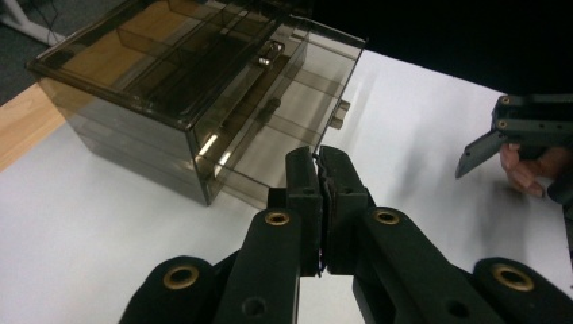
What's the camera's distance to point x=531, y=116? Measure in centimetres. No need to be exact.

roughly 22 centimetres

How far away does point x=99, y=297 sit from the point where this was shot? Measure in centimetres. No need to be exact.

roughly 21 centimetres

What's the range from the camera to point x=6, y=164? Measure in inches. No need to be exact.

roughly 11 inches

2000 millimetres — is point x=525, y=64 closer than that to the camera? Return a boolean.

true

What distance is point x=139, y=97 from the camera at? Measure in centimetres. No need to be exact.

roughly 19 centimetres

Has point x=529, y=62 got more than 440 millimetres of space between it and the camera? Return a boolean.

true

